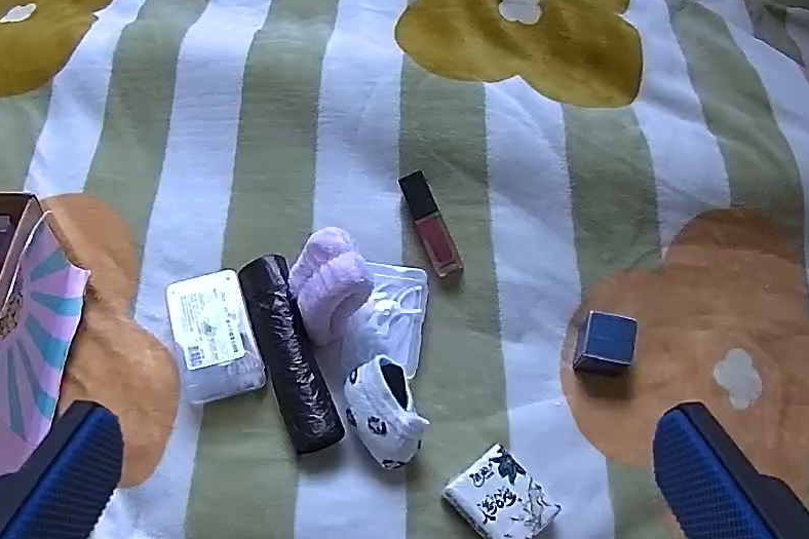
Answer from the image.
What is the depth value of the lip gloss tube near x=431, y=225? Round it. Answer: Approximately 48 cm
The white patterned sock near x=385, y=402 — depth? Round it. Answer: Approximately 39 cm
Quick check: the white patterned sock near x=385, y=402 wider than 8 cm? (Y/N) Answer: N
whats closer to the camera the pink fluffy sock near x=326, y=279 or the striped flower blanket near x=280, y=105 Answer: The pink fluffy sock
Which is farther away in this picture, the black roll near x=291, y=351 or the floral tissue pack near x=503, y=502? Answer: The black roll
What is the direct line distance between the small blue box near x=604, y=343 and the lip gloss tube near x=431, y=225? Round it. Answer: Approximately 16 cm
